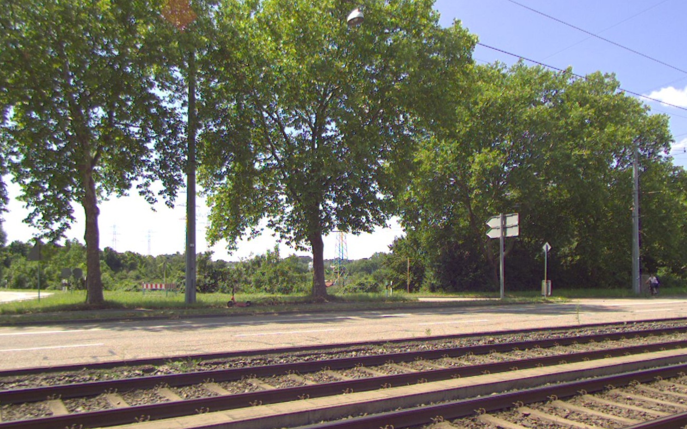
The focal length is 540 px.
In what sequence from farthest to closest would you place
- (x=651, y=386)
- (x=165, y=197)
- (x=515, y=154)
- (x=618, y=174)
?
(x=618, y=174) → (x=515, y=154) → (x=165, y=197) → (x=651, y=386)

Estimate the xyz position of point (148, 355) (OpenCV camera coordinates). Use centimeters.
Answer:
(-300, 209, 792)

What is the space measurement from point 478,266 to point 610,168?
1274cm

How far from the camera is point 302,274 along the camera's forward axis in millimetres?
51218

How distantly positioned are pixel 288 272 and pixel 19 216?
30908mm

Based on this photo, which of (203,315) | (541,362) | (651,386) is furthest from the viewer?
(203,315)

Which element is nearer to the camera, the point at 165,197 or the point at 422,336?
the point at 422,336

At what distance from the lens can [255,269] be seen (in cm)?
5033

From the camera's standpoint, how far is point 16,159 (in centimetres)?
2217

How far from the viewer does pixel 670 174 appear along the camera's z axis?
47.3 metres

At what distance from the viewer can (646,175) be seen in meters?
48.3

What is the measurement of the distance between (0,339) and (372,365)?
799cm

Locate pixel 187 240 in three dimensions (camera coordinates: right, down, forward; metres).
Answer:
(-7.46, 1.18, 25.12)

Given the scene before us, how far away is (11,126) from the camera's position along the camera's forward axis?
69.3 ft

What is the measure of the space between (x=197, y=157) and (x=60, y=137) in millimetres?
6744

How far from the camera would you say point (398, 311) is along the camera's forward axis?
19382mm

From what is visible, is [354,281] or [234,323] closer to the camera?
[234,323]

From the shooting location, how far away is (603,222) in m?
50.2

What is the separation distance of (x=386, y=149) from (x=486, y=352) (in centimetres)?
2051

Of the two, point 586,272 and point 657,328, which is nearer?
point 657,328

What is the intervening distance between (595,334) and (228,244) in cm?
2276

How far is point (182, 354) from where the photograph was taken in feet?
26.6

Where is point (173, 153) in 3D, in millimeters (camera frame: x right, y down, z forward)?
(-7291, -2506, 22815)
